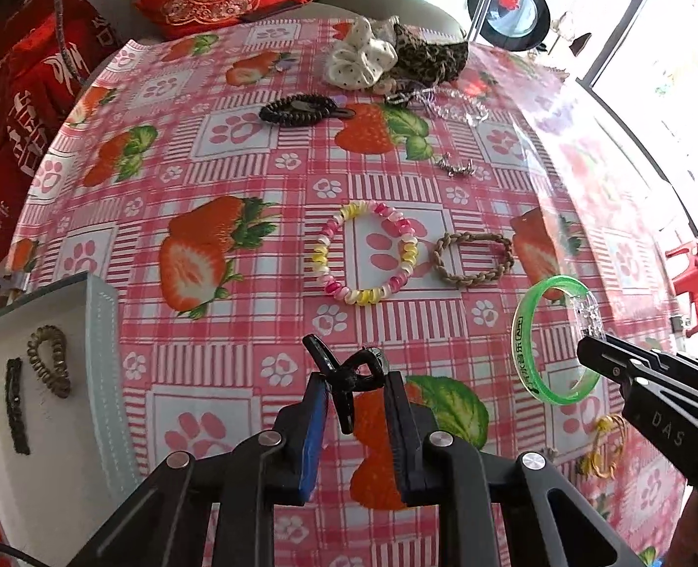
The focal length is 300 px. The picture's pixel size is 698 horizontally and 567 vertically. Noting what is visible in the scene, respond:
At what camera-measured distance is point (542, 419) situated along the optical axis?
15.8cm

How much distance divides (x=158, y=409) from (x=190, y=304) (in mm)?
68

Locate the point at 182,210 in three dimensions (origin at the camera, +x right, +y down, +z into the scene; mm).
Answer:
(-122, -56, 196)

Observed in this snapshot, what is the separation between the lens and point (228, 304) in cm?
17.3

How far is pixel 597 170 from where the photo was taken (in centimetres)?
26.7

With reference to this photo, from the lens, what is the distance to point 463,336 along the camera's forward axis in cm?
17.6

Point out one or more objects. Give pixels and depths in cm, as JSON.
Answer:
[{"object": "white tray", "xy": [102, 340], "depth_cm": 13.7}]

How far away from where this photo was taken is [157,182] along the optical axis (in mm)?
205

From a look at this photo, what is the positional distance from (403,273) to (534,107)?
334mm

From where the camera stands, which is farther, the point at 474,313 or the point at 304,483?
the point at 474,313

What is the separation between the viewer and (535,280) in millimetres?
196

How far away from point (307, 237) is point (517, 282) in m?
0.149

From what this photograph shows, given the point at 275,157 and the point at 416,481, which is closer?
the point at 416,481

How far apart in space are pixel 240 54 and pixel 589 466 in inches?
21.72

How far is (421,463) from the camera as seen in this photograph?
2.58 inches

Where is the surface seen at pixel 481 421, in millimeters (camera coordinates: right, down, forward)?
(79, 82, 156)

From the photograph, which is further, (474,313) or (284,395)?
(474,313)

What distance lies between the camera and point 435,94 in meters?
0.272
